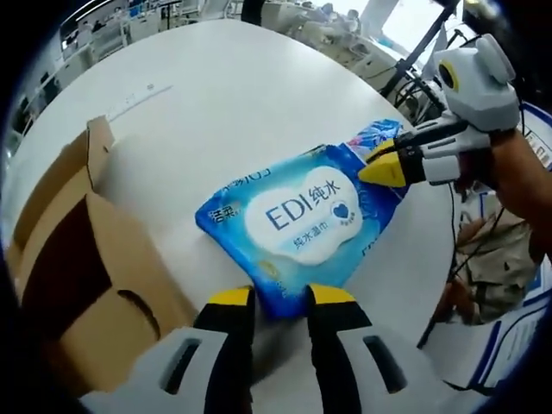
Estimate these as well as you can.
closer one (pixel (322, 153), pixel (247, 271)): pixel (247, 271)
pixel (230, 189) vs pixel (359, 311) nearer: pixel (359, 311)
pixel (322, 153) → pixel (203, 156) length (inches): 5
pixel (203, 156) depth (from camera) (inches): 7
estimated depth of pixel (210, 281) (inches): 6
distance camera to pixel (386, 268) (inches): 7
pixel (230, 189) → pixel (386, 268) length (inches): 8
